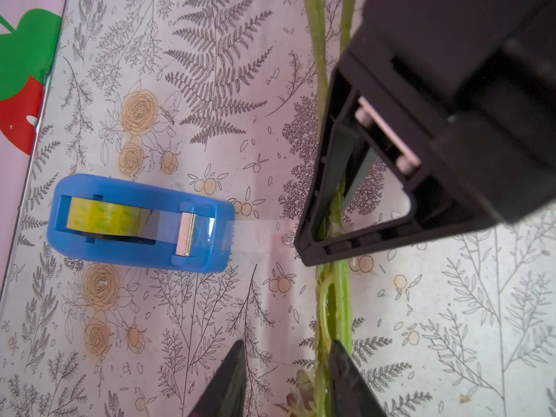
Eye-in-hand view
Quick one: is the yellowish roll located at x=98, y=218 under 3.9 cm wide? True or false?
true

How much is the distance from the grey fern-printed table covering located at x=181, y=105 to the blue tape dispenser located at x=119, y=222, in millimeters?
105 mm

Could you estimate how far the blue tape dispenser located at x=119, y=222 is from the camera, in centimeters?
14.4 cm

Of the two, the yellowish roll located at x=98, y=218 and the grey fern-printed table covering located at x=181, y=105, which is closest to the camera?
the yellowish roll

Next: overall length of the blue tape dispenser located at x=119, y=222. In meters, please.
0.120 m

